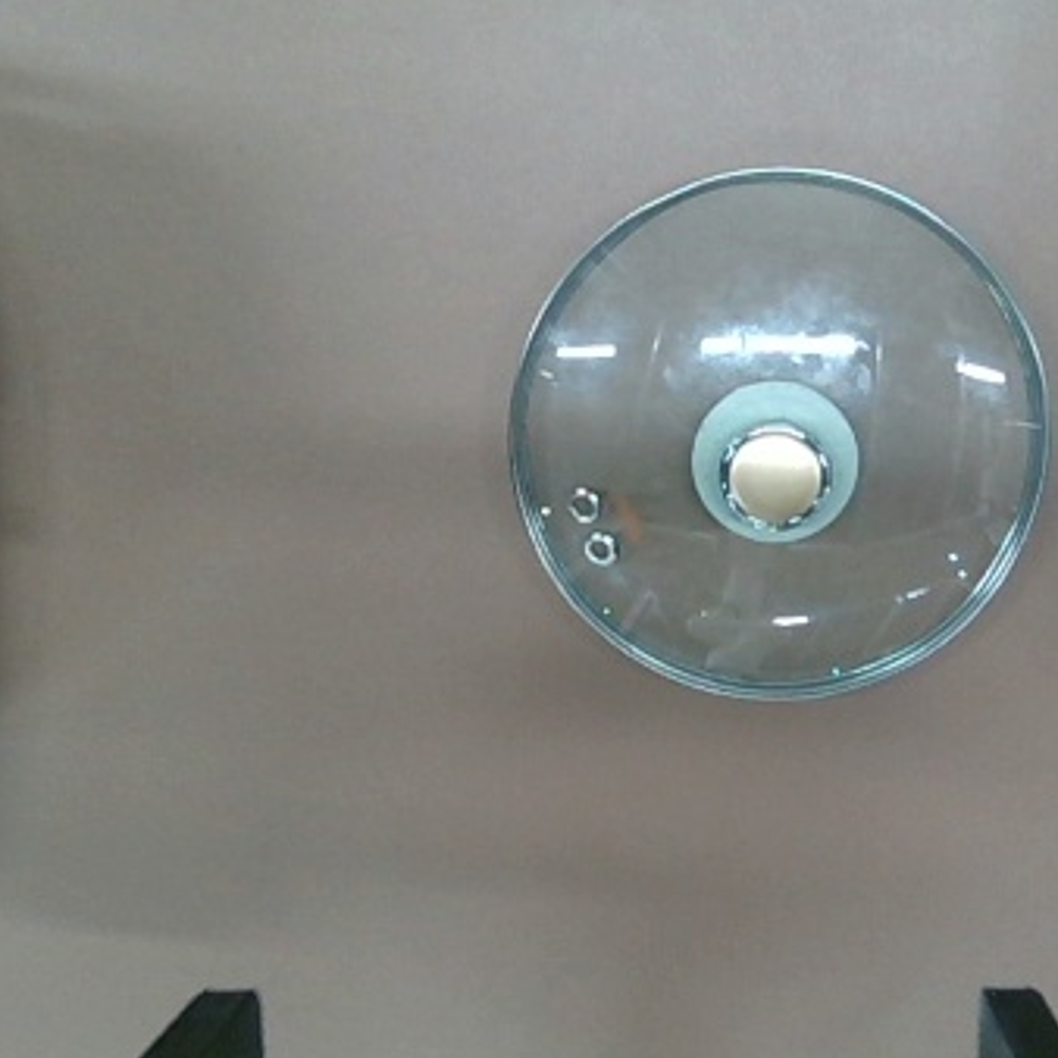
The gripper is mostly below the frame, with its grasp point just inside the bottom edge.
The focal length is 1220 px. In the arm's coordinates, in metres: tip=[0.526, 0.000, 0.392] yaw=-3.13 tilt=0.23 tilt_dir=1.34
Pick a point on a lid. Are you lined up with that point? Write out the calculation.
Lid: at (777, 405)
Going straight down, the gripper lands at: (721, 445)
Offset right in the image ≈ 0.023 m
Offset up in the image ≈ 0.015 m
Image right, in the arm's axes = (cos(yaw), sin(yaw)) = (cos(-3.13), sin(-3.13)) = (-1.000, -0.012)
Image up, in the arm's axes = (-sin(yaw), cos(yaw)) = (0.012, -1.000)
Move = offset right × image right + offset up × image up = 0.023 × (-1.000, -0.012) + 0.015 × (0.012, -1.000) = (-0.023, -0.015) m
New position = tip + move = (0.526, 0.000) + (-0.023, -0.015) = (0.503, -0.015) m
Distance to move = √((-0.023)² + (-0.015)²) = 0.027 m
Lined up (within 0.02 m)? 0.027 ≥ 0.02, so no
